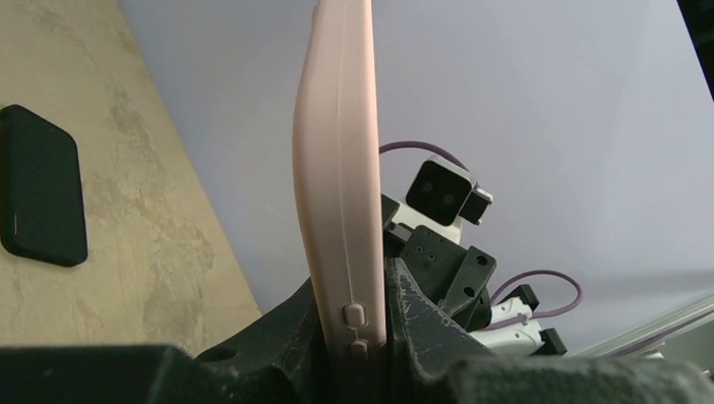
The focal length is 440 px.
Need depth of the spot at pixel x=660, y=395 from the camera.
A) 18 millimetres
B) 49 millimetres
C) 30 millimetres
C) 30 millimetres

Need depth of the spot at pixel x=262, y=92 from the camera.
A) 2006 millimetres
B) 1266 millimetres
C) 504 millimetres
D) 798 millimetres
D) 798 millimetres

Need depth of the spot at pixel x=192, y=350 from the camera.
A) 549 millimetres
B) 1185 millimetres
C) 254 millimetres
A) 549 millimetres

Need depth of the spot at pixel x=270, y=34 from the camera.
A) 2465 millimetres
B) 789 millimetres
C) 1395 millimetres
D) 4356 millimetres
B) 789 millimetres

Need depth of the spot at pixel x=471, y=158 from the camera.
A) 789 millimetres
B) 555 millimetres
A) 789 millimetres

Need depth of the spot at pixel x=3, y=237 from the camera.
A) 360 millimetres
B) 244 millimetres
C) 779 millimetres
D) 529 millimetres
A) 360 millimetres

